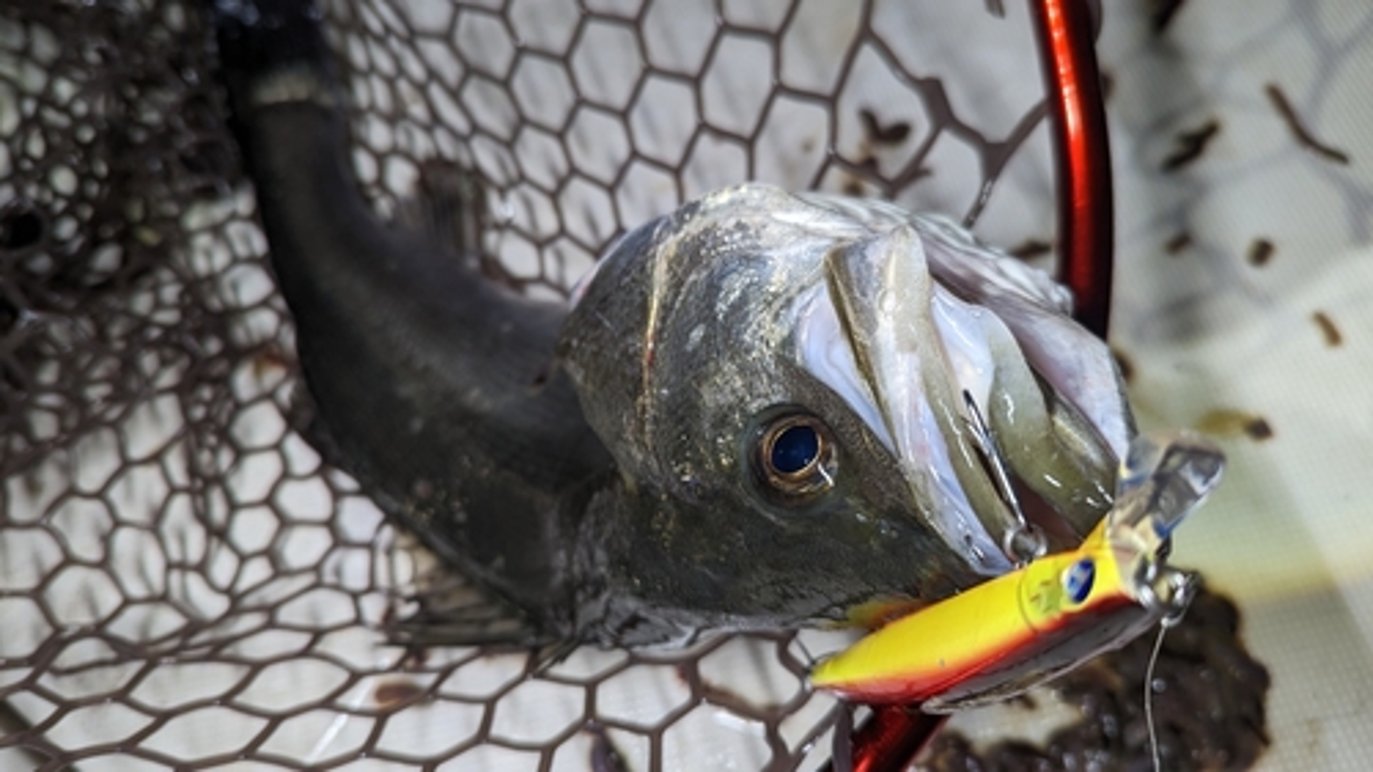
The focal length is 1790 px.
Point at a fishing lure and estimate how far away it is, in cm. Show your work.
Position in the image: (1042, 597)
Edges: (866, 701), (1223, 465)
Span in the image = √((1223 - 866)² + (701 - 465)²) = 428 px
Actual span ≈ 8.0 cm
Depth = focal length · actual span / span in the image = 1790 · 8.0 / 428 = 33.5 cm
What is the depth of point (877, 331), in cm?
37.7
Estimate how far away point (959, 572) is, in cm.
38.7
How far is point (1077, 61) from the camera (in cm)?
49.4
